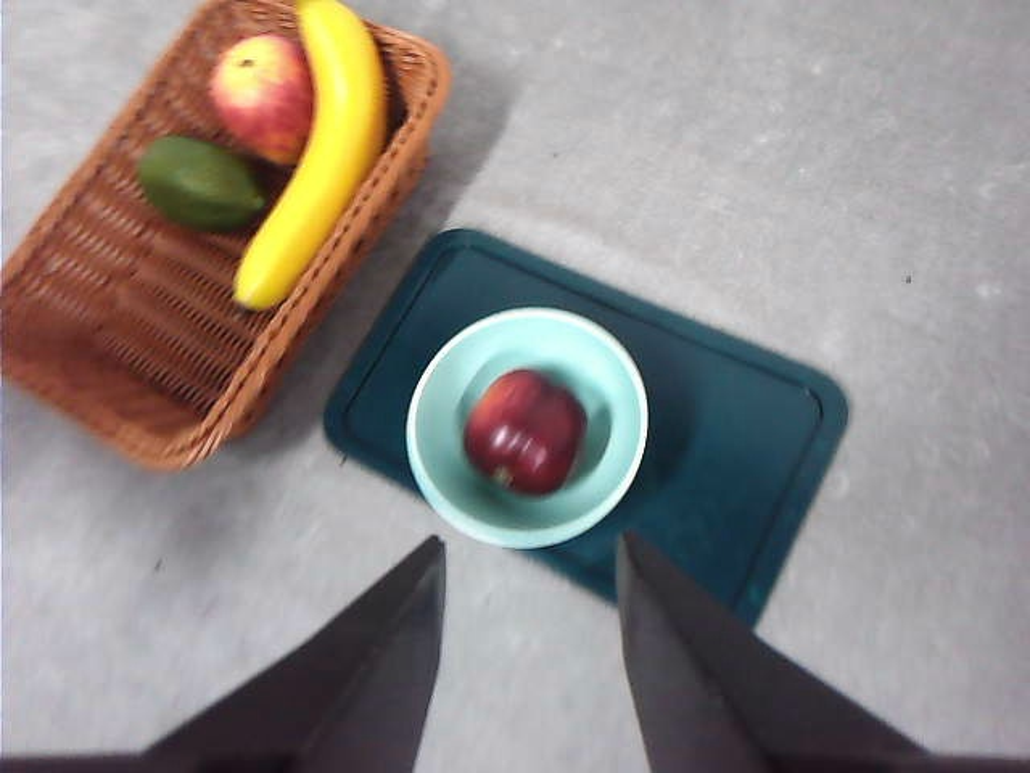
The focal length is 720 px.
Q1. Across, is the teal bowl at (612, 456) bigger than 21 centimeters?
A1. Nope

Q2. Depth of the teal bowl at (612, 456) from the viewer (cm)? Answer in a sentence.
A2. Seen from the camera, the teal bowl at (612, 456) lies at a depth of 37.2 centimeters.

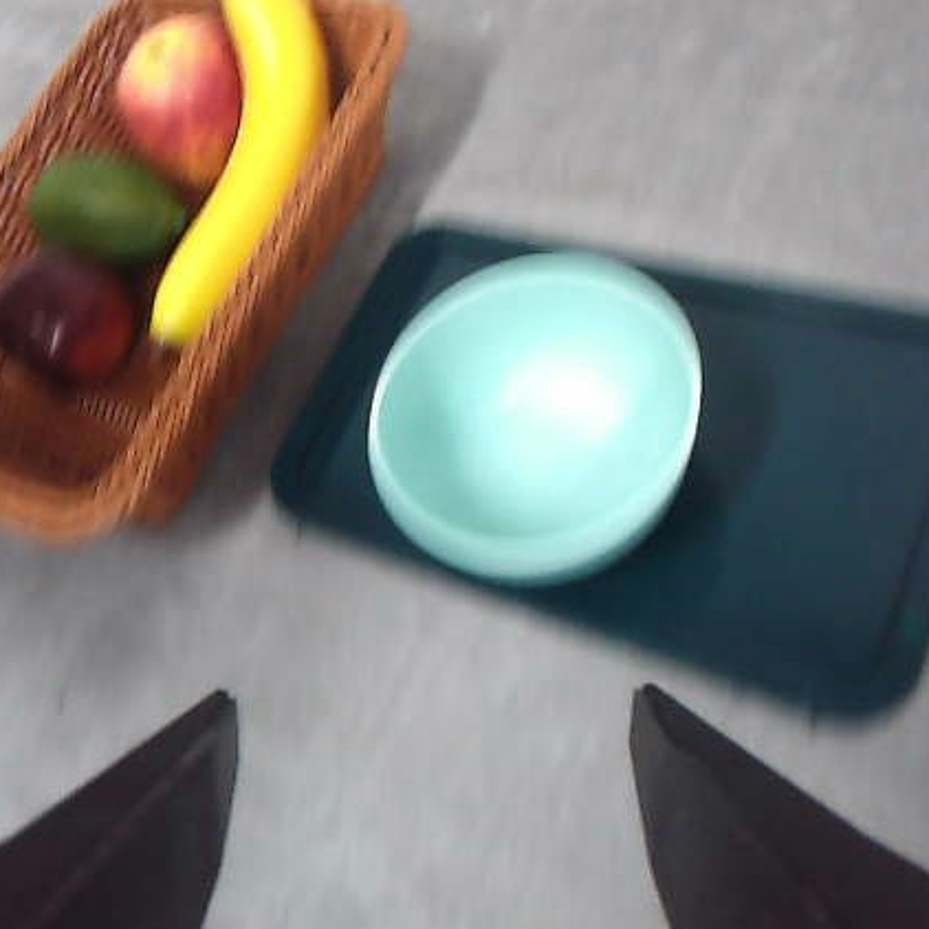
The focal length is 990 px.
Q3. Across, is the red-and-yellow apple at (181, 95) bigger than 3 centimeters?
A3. Yep

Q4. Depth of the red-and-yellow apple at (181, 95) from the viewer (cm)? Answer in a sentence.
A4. Seen from the camera, the red-and-yellow apple at (181, 95) lies at a depth of 47.9 centimeters.

